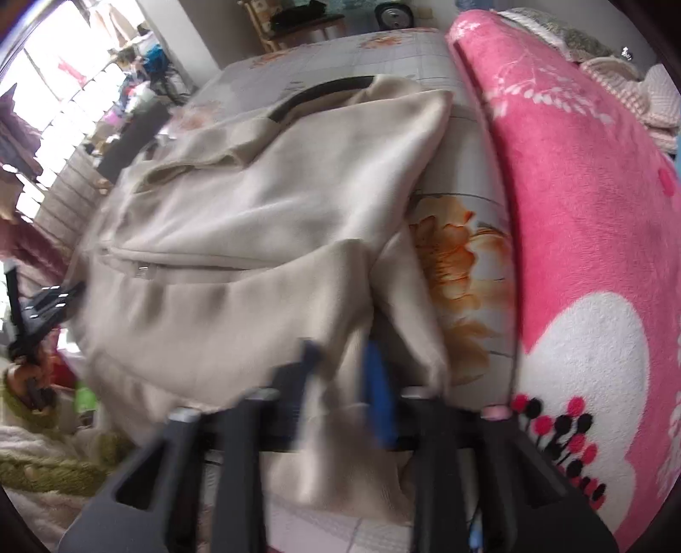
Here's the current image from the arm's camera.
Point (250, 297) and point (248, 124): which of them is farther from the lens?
point (248, 124)
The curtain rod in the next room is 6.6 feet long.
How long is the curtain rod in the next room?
6.6 feet
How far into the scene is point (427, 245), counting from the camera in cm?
14.0
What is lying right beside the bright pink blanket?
A beige garment is spread out next to it, on a floral-patterned surface.
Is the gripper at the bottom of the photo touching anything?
Its blurry jaws are over the lower part of the beige garment and seem to be at or near the fabric.
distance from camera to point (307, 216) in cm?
15.3
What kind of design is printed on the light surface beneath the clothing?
It has large orange flowers and a pattern of thin grid-like lines.
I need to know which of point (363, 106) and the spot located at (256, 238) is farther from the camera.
point (363, 106)
